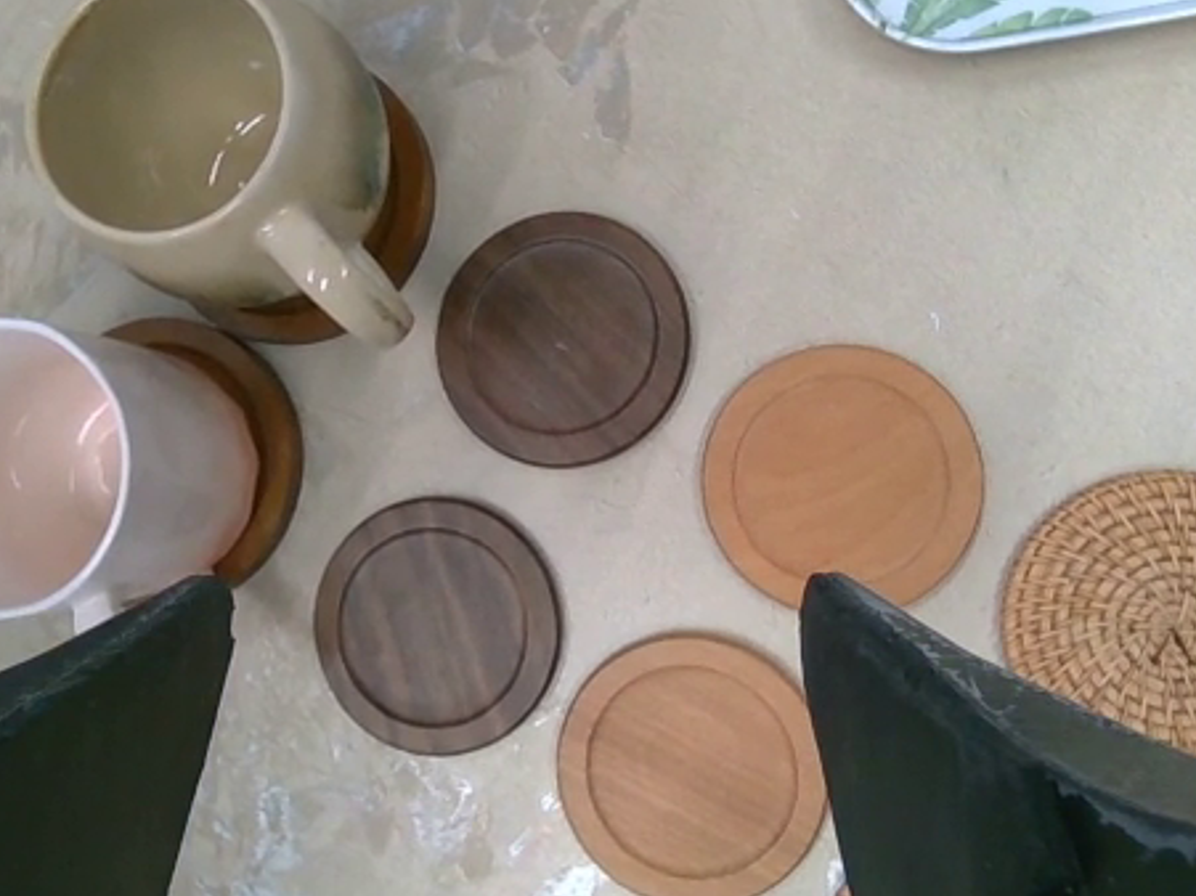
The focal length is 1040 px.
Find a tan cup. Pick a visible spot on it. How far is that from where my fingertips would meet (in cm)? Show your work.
Where the fingertips would meet: at (513, 601), depth ≈ 14.8 cm
Tan cup: at (205, 120), depth ≈ 35.1 cm
Ahead = object depth - fingertip depth = 35.1 - 14.8 = 20.3 cm
Right of the fingertips ≈ -11.6 cm
Down from the fingertips ≈ -13.0 cm
Total distance = √(ahead² + right² + down²) = √(20.3² + (-11.6)² + (-13.0)²) = 26.8 cm
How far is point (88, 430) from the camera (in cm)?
37.8
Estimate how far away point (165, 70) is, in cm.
33.0
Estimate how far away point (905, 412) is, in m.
0.337
